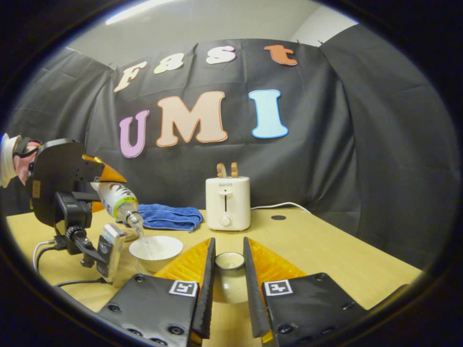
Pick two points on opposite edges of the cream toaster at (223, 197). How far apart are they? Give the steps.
True span ≈ 13.8 cm
Edge pixels: (205, 198), (249, 196)
Span in the image = √((249 − 205)² + (198 − 196)²) = 44 px
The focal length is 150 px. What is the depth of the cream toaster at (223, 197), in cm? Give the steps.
Distance from the camera = focal length × true span / span in the image = 150 × 13.8 / 44 = 47.0 cm
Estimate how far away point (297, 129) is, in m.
0.71
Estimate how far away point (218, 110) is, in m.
0.77
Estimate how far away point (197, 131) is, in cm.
79.3
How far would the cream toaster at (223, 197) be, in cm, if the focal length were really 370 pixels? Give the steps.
Distance from the camera = focal length × true span / span in the image = 370 × 13.8 / 44 = 116.0 cm
